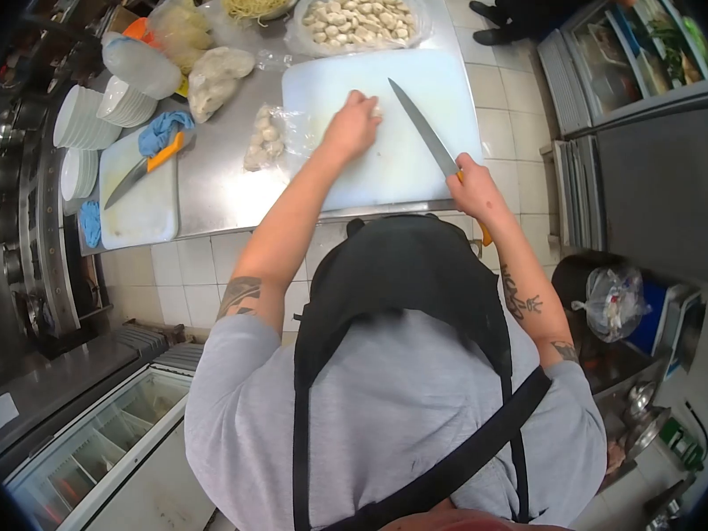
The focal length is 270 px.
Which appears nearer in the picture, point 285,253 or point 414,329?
point 414,329

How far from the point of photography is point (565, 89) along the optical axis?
30.75 inches

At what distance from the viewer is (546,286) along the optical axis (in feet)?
1.107

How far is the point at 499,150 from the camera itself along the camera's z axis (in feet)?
3.928

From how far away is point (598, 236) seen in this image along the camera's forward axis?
80.7cm

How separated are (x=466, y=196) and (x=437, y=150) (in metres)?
0.128

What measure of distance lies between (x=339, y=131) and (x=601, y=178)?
1.084 metres

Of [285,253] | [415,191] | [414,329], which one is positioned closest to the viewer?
[414,329]

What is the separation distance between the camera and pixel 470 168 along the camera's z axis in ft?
1.280

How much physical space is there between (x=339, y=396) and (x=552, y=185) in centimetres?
145.0

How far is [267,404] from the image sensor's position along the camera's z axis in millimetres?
178

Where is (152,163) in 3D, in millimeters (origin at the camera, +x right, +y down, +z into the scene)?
(-509, -254, 511)

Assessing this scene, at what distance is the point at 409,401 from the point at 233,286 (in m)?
0.248

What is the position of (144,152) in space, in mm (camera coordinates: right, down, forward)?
(-530, -282, 491)

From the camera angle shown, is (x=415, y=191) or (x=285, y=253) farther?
(x=415, y=191)

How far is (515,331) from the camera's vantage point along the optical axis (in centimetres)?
22.9

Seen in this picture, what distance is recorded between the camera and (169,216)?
0.547m

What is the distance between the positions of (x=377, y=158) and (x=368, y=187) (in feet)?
0.199

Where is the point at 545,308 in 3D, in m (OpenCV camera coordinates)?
(0.283, 0.064, 0.326)

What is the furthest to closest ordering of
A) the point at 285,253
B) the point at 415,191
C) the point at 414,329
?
the point at 415,191, the point at 285,253, the point at 414,329

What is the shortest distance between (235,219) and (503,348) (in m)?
0.571

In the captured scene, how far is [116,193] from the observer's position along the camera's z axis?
0.542 meters
